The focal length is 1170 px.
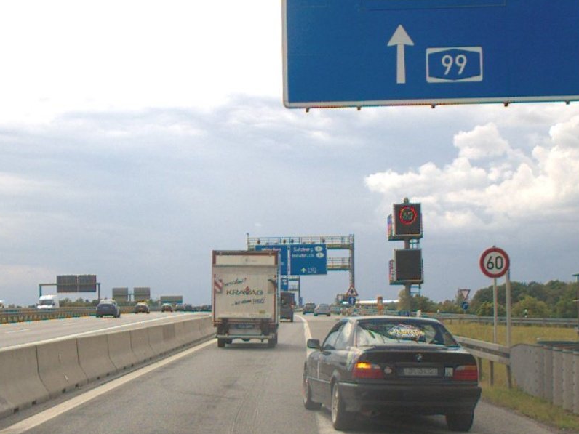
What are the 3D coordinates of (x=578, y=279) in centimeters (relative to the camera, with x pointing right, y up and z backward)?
(583, -123, -2440)

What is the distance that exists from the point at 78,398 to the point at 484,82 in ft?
32.1

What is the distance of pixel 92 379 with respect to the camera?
21.9 meters

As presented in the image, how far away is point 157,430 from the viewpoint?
13.9 metres

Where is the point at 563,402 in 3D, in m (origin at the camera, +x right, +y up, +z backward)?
(3.72, -2.42, -16.34)

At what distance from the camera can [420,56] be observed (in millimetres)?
22875

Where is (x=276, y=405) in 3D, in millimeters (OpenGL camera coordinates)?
(-196, -2664, -17400)

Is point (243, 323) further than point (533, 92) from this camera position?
Yes

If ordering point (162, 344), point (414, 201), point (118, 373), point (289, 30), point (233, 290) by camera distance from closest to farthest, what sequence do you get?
point (289, 30)
point (118, 373)
point (162, 344)
point (233, 290)
point (414, 201)

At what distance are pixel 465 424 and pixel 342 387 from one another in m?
1.49

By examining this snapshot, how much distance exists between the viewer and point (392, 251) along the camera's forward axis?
61.4 metres

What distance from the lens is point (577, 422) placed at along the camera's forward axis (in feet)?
49.3

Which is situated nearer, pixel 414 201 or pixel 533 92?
pixel 533 92

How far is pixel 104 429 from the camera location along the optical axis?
1393cm

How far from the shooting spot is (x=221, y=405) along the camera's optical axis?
17.3 meters

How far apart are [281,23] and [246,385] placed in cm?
664

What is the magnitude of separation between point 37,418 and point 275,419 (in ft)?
10.3

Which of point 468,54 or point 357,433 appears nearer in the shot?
point 357,433

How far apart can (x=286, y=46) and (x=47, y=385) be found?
8.24 meters

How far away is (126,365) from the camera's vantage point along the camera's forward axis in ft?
86.6

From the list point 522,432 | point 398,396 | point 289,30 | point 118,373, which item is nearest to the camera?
point 398,396

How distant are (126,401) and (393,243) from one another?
147 ft

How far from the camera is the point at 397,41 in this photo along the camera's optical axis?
75.1 feet
